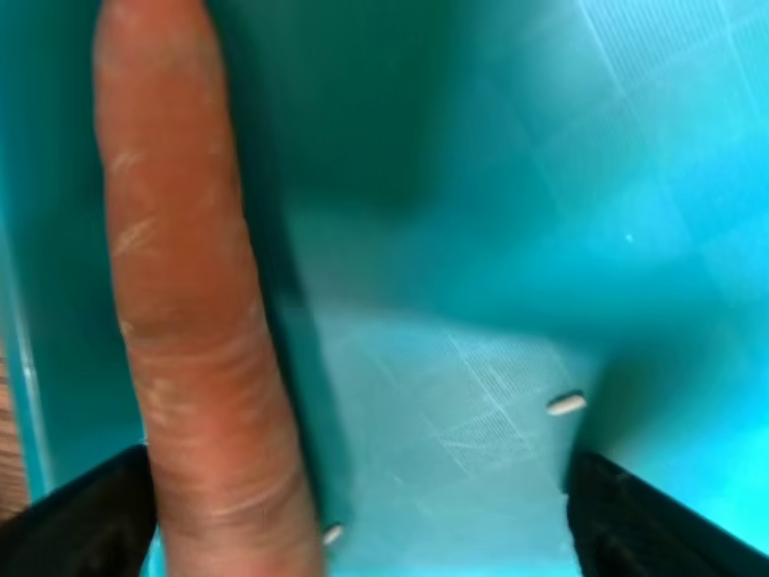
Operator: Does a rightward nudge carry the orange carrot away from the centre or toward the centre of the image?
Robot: toward the centre
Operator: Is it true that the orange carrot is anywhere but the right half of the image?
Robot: yes
